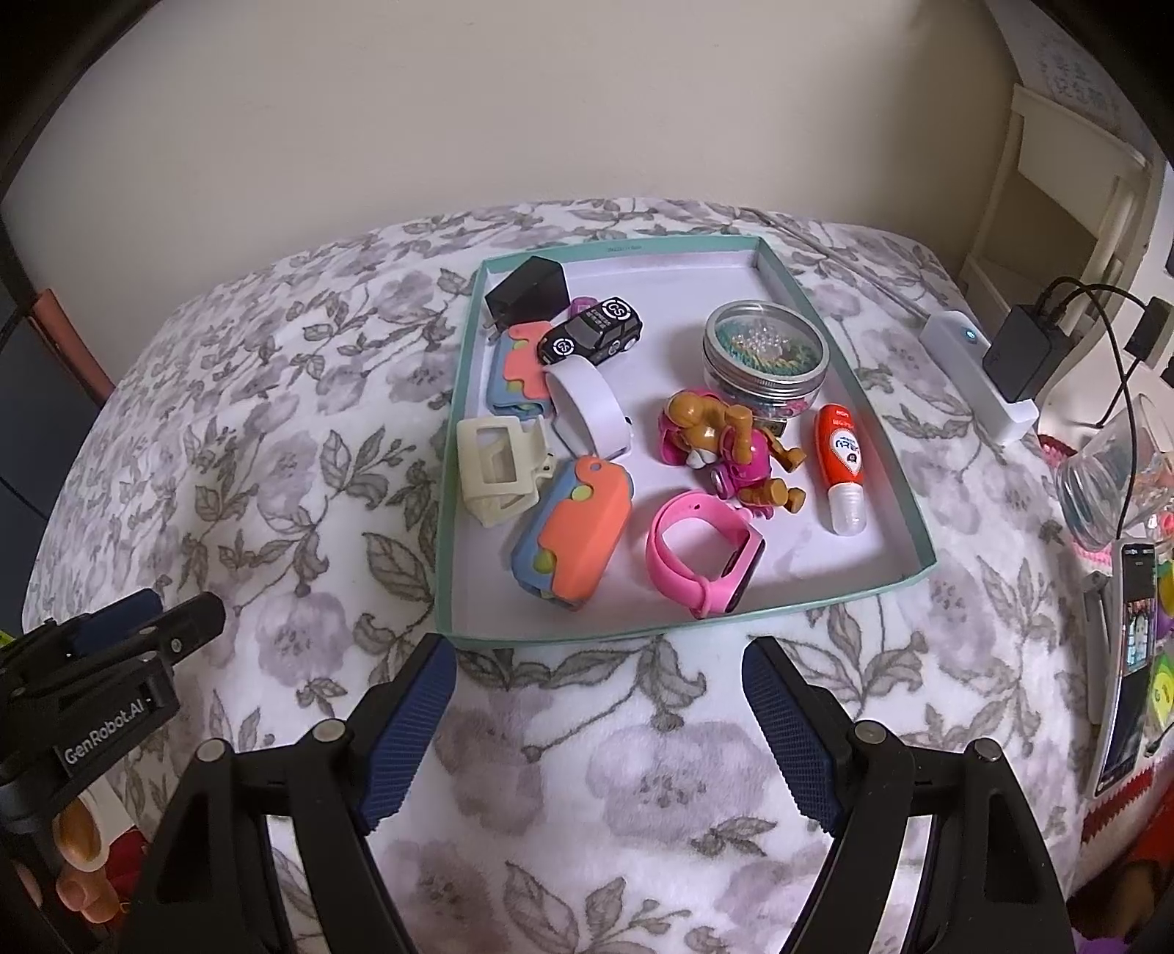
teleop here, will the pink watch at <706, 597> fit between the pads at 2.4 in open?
yes
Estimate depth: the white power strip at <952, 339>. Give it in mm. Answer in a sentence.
From the viewpoint of this photo, the white power strip at <952, 339> is 244 mm away.
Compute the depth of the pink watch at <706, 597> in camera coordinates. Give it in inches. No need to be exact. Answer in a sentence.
The pink watch at <706, 597> lies at roughly 6 in from the camera.
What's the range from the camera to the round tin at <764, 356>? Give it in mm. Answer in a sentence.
Relative to the camera, the round tin at <764, 356> sits at a depth of 209 mm.
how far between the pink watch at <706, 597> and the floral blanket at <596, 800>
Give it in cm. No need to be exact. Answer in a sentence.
The distance of the pink watch at <706, 597> from the floral blanket at <596, 800> is about 10 cm.
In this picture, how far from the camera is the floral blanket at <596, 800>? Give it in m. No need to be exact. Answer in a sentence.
The floral blanket at <596, 800> has a depth from the camera of 0.16 m.
